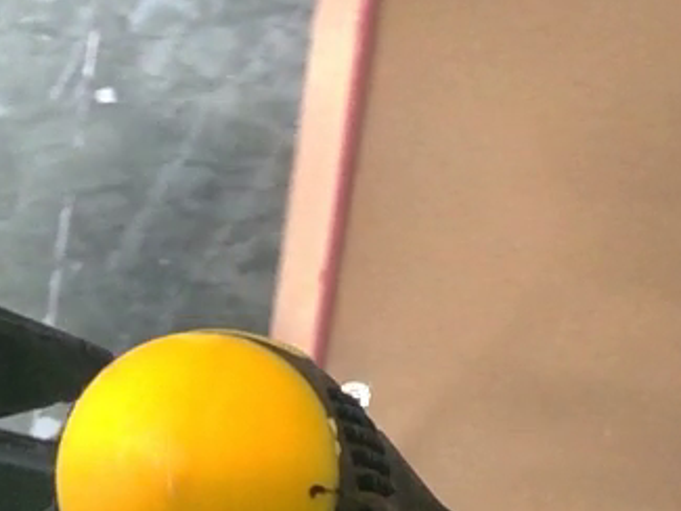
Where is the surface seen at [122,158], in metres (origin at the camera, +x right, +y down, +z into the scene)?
(-0.076, -0.033, 0.314)

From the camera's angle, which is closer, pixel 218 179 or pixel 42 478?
pixel 42 478

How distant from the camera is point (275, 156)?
294 mm

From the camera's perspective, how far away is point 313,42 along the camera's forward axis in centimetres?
27.4

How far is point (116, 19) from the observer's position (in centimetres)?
31.1

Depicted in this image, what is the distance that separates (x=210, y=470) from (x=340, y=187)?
193 millimetres

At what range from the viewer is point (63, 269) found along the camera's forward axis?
0.327m

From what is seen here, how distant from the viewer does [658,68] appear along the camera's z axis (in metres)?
0.242

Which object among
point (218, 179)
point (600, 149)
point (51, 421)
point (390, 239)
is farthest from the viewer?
point (51, 421)

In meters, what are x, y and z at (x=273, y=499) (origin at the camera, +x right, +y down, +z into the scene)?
(-0.006, 0.023, 0.084)

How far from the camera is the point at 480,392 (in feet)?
0.865

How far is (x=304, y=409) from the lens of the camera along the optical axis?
0.089m

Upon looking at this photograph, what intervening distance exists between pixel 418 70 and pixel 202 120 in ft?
0.255

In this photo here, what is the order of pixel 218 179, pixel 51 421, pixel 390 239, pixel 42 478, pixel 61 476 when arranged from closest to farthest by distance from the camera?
1. pixel 61 476
2. pixel 42 478
3. pixel 390 239
4. pixel 218 179
5. pixel 51 421

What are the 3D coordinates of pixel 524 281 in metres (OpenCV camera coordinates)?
(0.051, 0.008, 0.257)

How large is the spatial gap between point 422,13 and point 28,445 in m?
0.158

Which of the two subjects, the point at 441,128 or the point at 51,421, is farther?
the point at 51,421

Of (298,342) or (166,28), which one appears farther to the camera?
(166,28)

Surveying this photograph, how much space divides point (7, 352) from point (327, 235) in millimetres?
98

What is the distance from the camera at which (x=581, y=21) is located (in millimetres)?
248

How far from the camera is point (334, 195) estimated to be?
270 mm

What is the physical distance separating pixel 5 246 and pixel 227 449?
0.279m

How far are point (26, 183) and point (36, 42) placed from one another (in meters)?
0.050
